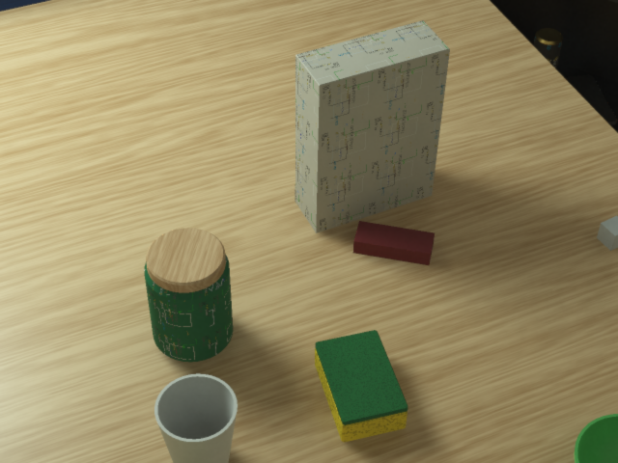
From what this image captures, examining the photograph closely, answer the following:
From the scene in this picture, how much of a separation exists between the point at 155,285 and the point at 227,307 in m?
0.084

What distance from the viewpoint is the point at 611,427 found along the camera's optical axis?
3.603 feet

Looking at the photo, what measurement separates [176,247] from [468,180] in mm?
434

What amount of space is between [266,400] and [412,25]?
447 mm

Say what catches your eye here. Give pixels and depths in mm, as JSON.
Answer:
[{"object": "sponge", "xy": [360, 386], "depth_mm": 1119}, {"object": "jar", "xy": [189, 294], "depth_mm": 1106}]

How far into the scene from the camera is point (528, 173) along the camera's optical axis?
140.2cm

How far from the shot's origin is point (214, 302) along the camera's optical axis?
3.693 feet

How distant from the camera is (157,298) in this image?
111.8cm

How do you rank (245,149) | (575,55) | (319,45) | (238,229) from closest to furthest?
(238,229) < (245,149) < (319,45) < (575,55)

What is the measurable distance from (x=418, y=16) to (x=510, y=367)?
65.5 cm

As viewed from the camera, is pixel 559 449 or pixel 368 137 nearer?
pixel 559 449

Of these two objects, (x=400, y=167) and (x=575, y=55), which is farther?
(x=575, y=55)

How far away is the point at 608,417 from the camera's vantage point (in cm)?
108.9

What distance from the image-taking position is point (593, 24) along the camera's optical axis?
2197mm

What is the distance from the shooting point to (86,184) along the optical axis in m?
1.378

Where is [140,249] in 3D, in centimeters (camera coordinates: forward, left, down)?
(130.1, 19.8, 2.1)

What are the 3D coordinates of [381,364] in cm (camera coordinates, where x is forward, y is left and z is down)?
(113.9, -7.5, 13.7)

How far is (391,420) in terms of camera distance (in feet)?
3.633
